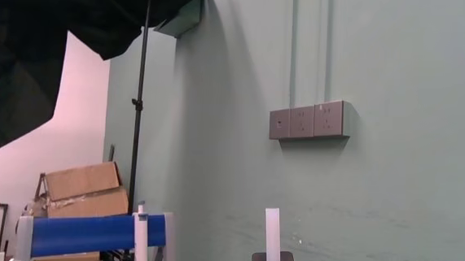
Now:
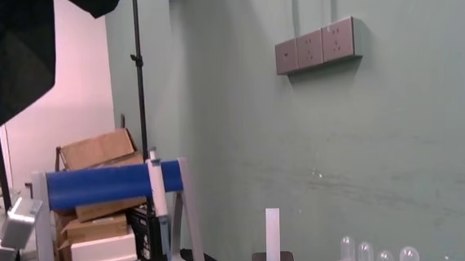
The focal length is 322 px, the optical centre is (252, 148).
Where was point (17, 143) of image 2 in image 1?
[0, 162]
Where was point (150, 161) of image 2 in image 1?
[137, 215]
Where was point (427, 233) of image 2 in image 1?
out of view
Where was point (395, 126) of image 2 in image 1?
[374, 206]
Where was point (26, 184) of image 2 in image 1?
[0, 205]
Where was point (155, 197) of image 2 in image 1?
[137, 252]
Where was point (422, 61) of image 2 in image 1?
[402, 151]
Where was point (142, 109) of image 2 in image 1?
[134, 151]
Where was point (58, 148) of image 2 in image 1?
[42, 174]
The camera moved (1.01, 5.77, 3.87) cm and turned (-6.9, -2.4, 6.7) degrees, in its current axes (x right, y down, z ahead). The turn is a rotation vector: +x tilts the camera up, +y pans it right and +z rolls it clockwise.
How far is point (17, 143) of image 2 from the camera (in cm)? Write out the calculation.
Same point in image 1: (0, 162)
Lens distortion: small
Without the rotation = (0, 162) rotated by (6.9, 2.4, -6.7) degrees = (23, 151)
Disparity in y = 151 - 143 = 8 px, too small to triangulate
Depth by eye ~ 216.9 cm
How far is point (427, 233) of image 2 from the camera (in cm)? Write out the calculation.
Same point in image 1: out of view, so can't triangulate
Depth by eye ~ 65.2 cm
